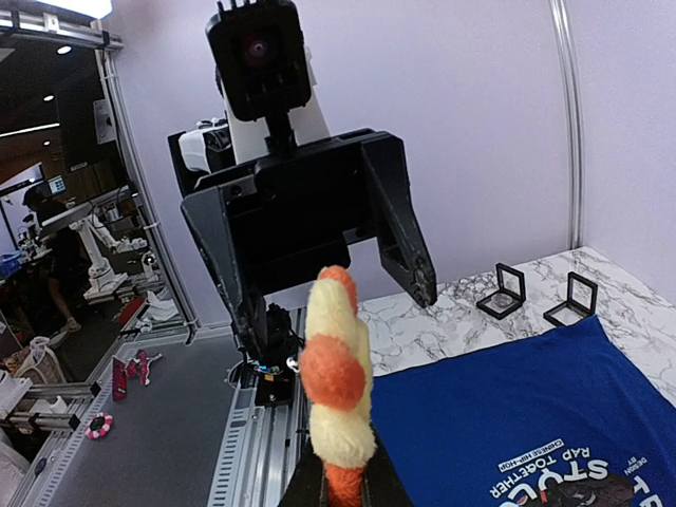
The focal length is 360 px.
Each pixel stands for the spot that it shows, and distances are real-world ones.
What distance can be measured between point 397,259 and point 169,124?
0.71 metres

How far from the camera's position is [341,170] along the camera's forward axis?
170 mm

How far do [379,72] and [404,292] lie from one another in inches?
19.59

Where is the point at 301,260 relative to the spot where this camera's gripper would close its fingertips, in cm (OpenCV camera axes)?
(-2.1, -4.8, 9.7)

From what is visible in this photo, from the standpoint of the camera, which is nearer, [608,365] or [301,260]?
[301,260]

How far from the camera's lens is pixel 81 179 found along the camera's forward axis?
3.72 metres

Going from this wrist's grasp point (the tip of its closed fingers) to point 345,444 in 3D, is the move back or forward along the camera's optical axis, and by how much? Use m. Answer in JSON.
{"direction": "back", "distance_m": 0.033}

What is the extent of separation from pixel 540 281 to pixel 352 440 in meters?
0.78

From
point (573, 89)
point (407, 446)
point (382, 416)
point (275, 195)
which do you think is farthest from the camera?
point (573, 89)

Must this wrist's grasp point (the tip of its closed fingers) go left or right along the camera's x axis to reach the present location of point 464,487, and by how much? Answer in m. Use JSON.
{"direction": "right", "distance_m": 0.149}

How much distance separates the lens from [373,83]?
67.6 cm

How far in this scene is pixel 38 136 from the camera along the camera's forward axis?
3266 millimetres

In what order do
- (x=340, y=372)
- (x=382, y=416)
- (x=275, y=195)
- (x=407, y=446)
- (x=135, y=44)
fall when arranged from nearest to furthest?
(x=340, y=372)
(x=275, y=195)
(x=407, y=446)
(x=382, y=416)
(x=135, y=44)

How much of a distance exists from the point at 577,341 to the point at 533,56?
0.62 m

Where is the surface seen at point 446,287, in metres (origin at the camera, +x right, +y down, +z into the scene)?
(0.243, 0.080, 0.789)

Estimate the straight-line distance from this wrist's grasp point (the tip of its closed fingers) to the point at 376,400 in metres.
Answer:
0.47

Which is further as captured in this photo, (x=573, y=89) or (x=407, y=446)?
(x=573, y=89)

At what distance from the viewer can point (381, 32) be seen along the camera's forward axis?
2.080 ft

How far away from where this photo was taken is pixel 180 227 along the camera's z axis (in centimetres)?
77.6

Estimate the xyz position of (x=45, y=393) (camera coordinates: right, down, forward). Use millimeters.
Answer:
(-753, 362, 663)

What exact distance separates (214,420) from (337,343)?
2.014 ft

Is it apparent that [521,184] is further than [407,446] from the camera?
Yes

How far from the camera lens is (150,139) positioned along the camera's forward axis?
696 mm

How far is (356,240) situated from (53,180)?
15.754ft

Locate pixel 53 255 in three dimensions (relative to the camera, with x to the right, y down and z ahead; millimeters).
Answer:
(-2828, 27, 2799)

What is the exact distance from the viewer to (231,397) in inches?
24.26

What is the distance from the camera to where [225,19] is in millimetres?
110
